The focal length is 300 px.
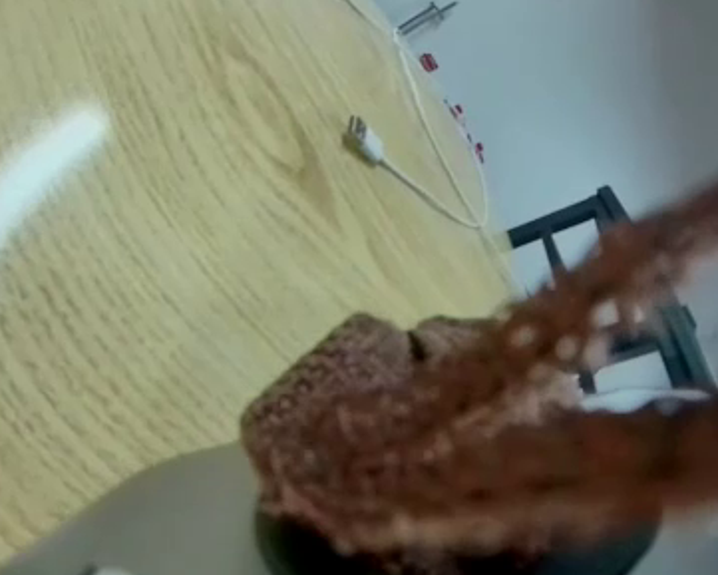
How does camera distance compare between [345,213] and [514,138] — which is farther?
[514,138]

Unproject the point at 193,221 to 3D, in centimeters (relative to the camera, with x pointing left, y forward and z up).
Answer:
(4.7, 8.2, 1.7)

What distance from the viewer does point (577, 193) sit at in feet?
5.300

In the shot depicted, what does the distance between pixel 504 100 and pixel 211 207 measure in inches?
73.41

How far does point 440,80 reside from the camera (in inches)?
55.69

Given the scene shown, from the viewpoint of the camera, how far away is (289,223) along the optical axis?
108 millimetres

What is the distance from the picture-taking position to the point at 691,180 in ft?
3.858

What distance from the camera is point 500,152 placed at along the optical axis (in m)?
1.608

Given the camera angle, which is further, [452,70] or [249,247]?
[452,70]

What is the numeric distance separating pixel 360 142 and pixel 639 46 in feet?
6.599

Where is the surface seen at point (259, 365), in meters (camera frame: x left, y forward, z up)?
(0.028, 0.084, -0.021)

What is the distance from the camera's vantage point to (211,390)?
0.073 m

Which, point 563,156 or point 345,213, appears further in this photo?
point 563,156

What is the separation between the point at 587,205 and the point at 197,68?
34.74 inches

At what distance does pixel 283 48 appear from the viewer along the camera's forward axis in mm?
130

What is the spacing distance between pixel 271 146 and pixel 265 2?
103 mm

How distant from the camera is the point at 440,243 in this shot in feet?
0.670
